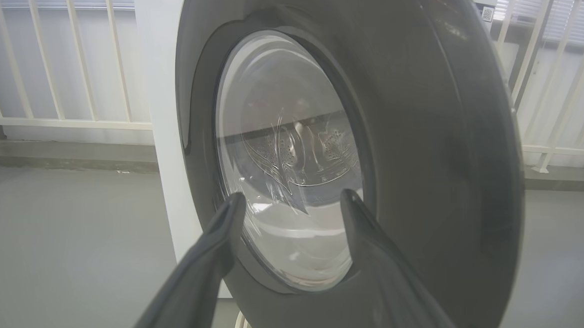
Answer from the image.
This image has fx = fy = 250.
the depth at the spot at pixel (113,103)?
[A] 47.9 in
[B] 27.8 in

A

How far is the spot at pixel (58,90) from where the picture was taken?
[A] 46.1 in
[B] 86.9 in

A

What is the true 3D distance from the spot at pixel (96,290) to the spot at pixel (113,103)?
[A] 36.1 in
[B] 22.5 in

A

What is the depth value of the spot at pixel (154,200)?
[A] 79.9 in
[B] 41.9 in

B

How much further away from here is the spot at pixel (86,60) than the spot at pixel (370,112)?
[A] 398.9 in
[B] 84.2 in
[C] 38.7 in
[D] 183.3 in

C

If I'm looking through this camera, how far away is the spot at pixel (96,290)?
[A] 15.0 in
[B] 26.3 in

B

